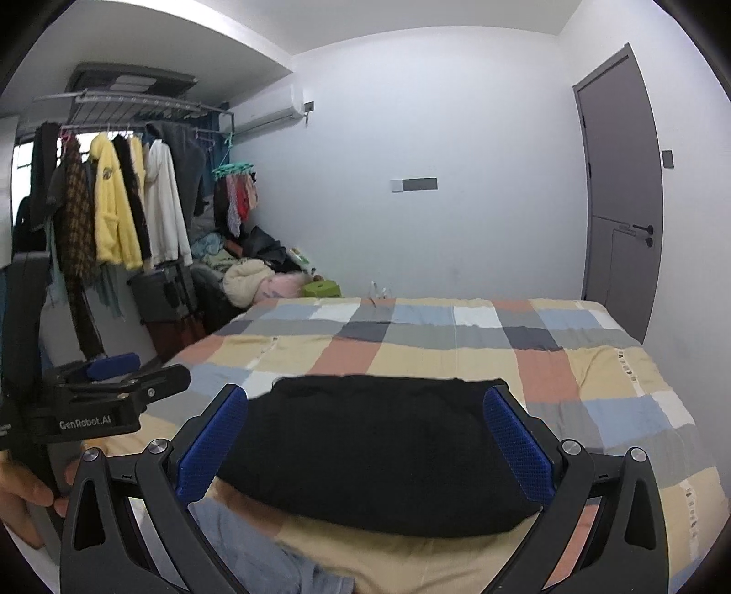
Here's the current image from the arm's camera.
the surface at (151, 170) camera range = 1.090 m.
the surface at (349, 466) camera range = 0.355 m.
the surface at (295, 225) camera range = 2.252 m.
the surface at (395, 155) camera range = 1.854 m.
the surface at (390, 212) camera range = 2.028 m.
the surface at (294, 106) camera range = 1.749 m.
